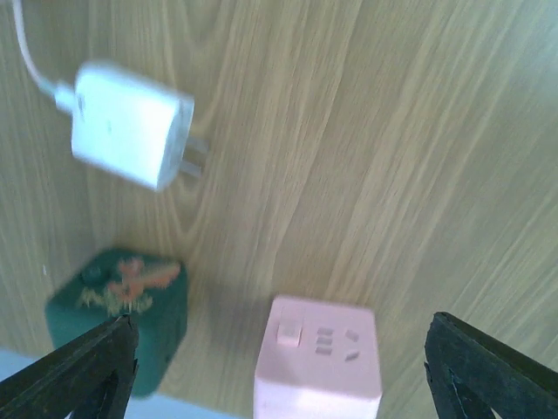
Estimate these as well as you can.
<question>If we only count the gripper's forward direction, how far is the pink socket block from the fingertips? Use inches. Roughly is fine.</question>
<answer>2 inches</answer>
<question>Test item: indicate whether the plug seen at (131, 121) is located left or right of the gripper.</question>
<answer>Left</answer>
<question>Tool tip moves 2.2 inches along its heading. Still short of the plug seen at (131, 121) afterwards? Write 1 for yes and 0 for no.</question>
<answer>1</answer>
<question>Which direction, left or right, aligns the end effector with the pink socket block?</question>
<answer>Right</answer>
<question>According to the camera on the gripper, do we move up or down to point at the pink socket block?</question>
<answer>Down</answer>
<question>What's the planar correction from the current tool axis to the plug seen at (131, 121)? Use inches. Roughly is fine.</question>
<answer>Left: 2 inches, then up: 2 inches</answer>
